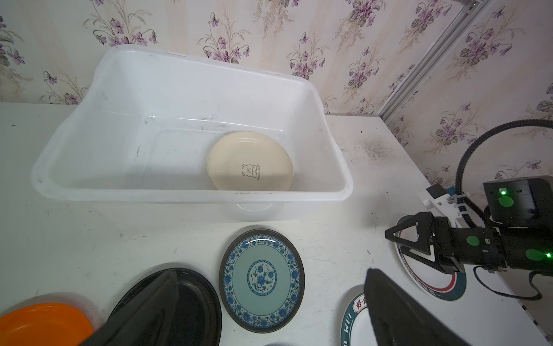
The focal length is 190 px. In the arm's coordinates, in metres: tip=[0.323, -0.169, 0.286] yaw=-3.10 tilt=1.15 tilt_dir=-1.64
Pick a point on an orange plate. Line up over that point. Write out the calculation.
Orange plate: pixel (45, 325)
Where the gripper would land: (230, 316)
Gap right in the image: about -0.226 m
Gap up in the image: about -0.013 m
Image right, in the arm's axes = (cos(yaw), sin(yaw)) = (cos(-3.10), sin(-3.10)) = (-0.999, -0.042)
Image up, in the arm's axes = (-sin(yaw), cos(yaw)) = (0.042, -0.999)
Move = gap right * image right + gap up * image up = -0.226 * (-0.999, -0.042) + (-0.013) * (0.042, -0.999) = (0.225, 0.022) m
New position = tip + move = (0.323, -0.169) + (0.225, 0.022) = (0.548, -0.147) m
Length of the move = sqrt(0.225^2 + 0.022^2) = 0.226 m
Lined up before the move (within 0.02 m)? 0.226 >= 0.02, so no
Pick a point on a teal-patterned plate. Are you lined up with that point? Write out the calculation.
Teal-patterned plate: pixel (262, 278)
Where the gripper would land: (230, 316)
Gap right in the image: about 0.049 m
Gap up in the image: about 0.053 m
Image right, in the arm's axes = (cos(yaw), sin(yaw)) = (cos(-3.10), sin(-3.10)) = (-0.999, -0.042)
Image up, in the arm's axes = (-sin(yaw), cos(yaw)) = (0.042, -0.999)
Move = gap right * image right + gap up * image up = 0.049 * (-0.999, -0.042) + 0.053 * (0.042, -0.999) = (-0.047, -0.055) m
New position = tip + move = (0.323, -0.169) + (-0.047, -0.055) = (0.276, -0.224) m
Length of the move = sqrt((-0.047)^2 + (-0.055)^2) = 0.072 m
Lined up (within 0.02 m)? 0.072 >= 0.02, so no
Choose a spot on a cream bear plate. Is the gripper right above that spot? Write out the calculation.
Cream bear plate: pixel (248, 161)
Where the gripper would land: (230, 316)
Gap right in the image: about 0.004 m
Gap up in the image: about 0.277 m
Image right, in the arm's axes = (cos(yaw), sin(yaw)) = (cos(-3.10), sin(-3.10)) = (-0.999, -0.042)
Image up, in the arm's axes = (-sin(yaw), cos(yaw)) = (0.042, -0.999)
Move = gap right * image right + gap up * image up = 0.004 * (-0.999, -0.042) + 0.277 * (0.042, -0.999) = (0.008, -0.277) m
New position = tip + move = (0.323, -0.169) + (0.008, -0.277) = (0.331, -0.446) m
Length of the move = sqrt(0.008^2 + (-0.277)^2) = 0.277 m
Lined up (within 0.02 m)? 0.277 >= 0.02, so no
